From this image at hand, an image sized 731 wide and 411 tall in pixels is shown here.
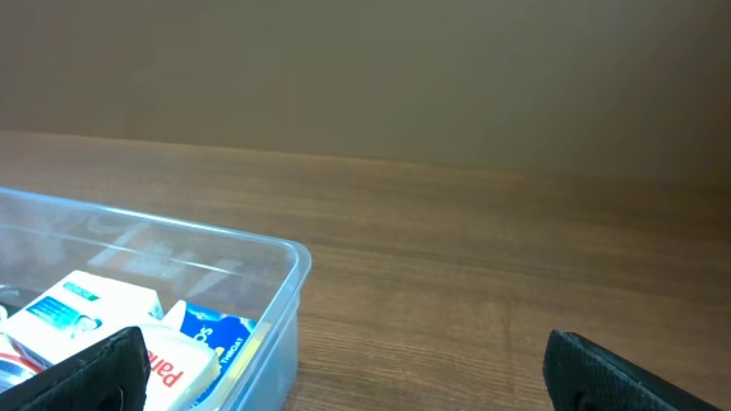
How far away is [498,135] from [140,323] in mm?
495

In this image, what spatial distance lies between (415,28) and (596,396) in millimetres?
517

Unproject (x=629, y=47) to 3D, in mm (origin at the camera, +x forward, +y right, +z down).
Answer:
(502, 321, -192)

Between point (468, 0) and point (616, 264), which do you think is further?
point (468, 0)

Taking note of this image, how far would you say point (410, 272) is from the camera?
1.314ft

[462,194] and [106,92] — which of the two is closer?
[462,194]

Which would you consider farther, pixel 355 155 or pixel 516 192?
pixel 355 155

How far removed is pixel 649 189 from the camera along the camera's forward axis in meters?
0.570

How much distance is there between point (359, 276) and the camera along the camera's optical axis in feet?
1.286

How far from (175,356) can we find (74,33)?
0.591m

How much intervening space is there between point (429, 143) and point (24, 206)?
1.539 feet

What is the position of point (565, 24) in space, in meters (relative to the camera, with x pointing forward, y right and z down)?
(0.499, 0.243, -0.219)

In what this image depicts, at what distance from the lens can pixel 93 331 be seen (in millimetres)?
238

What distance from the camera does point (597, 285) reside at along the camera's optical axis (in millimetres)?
393

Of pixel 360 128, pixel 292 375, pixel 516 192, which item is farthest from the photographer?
pixel 360 128

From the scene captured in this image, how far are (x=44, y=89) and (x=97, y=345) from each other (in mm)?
767

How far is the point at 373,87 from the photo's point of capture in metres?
0.572

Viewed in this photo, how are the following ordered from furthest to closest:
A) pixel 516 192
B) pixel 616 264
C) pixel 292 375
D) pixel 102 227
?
1. pixel 516 192
2. pixel 616 264
3. pixel 102 227
4. pixel 292 375

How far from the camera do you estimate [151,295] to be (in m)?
0.305

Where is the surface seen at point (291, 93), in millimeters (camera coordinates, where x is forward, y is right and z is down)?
(593, -107, -162)

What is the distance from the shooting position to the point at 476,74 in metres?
0.544

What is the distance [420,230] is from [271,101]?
0.304m

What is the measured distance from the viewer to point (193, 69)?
0.596m
